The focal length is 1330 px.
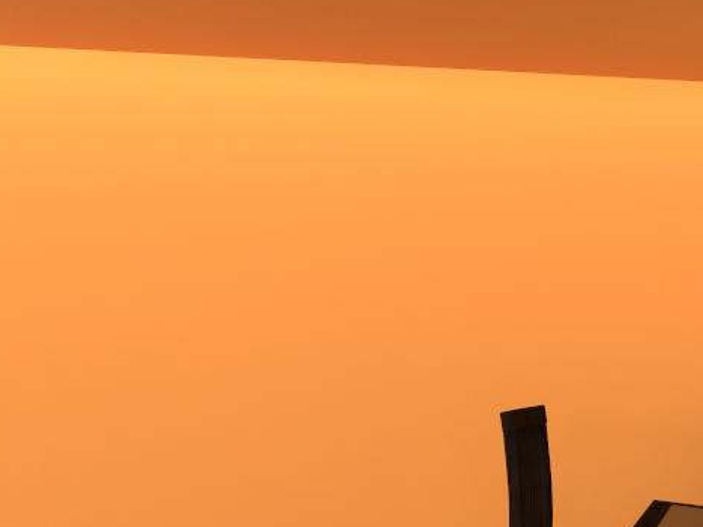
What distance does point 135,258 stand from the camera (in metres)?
4.70

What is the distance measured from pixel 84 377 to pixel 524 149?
1.74m

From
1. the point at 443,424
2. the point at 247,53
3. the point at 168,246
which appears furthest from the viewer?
the point at 168,246

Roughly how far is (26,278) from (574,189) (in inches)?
78.0

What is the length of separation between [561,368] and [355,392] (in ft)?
2.29

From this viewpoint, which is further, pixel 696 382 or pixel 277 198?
pixel 277 198

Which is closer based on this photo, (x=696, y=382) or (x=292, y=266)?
(x=696, y=382)

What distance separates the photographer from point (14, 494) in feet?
15.8

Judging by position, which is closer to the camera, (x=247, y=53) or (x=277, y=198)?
(x=247, y=53)

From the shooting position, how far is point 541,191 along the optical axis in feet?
14.0

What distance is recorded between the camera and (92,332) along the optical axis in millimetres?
4749

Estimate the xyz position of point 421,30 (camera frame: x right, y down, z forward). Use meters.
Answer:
(0.18, -0.59, 3.40)

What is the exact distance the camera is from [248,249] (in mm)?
4573

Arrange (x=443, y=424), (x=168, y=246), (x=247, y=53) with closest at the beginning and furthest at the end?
(x=247, y=53)
(x=443, y=424)
(x=168, y=246)

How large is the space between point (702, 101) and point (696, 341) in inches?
29.5

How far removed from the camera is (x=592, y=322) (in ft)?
13.7

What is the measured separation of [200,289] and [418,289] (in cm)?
78

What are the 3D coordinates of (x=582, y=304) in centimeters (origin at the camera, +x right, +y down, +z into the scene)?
(73, 13, 420)

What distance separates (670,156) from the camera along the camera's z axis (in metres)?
4.13

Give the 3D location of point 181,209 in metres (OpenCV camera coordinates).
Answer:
(-0.58, -0.18, 4.66)

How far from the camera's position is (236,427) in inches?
179

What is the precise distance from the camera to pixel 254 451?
14.9 feet

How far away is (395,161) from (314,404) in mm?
855
